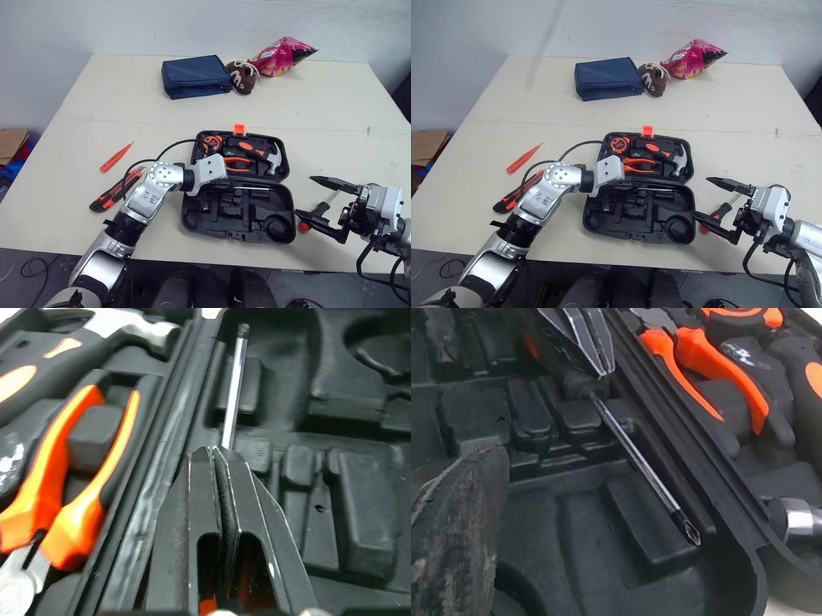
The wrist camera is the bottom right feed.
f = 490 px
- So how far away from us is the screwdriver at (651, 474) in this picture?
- Maybe 21.5 cm.
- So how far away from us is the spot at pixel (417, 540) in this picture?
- Maybe 6.3 cm.
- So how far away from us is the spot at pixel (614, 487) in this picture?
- Maybe 21.4 cm.
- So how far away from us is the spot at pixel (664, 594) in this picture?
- Maybe 19.2 cm.
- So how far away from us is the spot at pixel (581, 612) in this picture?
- Maybe 17.1 cm.
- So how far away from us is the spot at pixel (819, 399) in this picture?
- Maybe 25.6 cm.
